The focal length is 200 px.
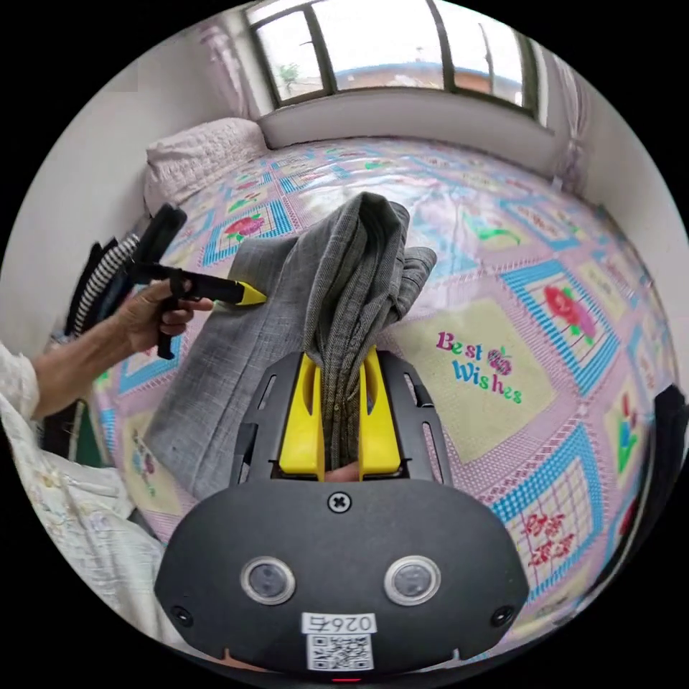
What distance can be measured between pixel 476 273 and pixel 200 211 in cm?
99.8

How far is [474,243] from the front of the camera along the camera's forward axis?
31.1 cm

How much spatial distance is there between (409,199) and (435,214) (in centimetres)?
8.8

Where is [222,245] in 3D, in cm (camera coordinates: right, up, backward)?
(-29.7, 25.9, -41.8)

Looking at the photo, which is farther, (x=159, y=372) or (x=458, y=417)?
(x=159, y=372)

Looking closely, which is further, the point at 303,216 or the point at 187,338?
the point at 303,216

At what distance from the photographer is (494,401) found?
19.1cm

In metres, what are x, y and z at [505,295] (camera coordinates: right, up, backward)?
(0.258, 0.086, -0.252)

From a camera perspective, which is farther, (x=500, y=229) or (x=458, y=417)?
(x=500, y=229)

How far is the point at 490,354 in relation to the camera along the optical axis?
0.22 m

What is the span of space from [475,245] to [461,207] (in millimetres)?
175

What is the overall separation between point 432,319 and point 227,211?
71.4 cm

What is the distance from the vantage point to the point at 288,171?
2.056 feet

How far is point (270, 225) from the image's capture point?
0.42 metres

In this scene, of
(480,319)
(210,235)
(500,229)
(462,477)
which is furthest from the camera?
(210,235)

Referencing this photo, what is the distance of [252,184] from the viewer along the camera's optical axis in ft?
2.06

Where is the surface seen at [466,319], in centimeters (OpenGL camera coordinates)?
(16.8, 4.1, -24.2)

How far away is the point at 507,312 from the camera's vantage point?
0.24 m

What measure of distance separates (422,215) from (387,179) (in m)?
0.25

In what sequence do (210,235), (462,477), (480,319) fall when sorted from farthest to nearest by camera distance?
1. (210,235)
2. (480,319)
3. (462,477)

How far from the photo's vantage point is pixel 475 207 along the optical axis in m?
0.38

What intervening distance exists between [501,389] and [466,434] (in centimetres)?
7.2

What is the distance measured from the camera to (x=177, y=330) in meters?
0.21
